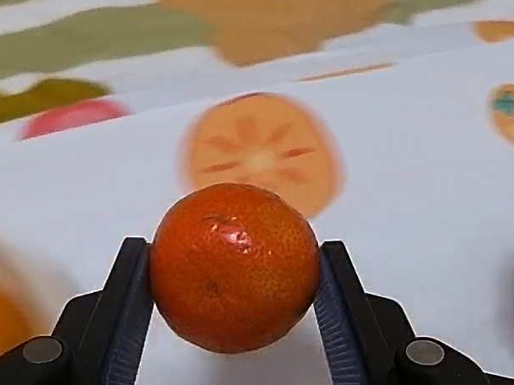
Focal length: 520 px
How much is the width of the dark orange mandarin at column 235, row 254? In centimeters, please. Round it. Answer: 4 centimeters
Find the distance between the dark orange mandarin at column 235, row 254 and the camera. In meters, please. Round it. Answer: 0.10 meters
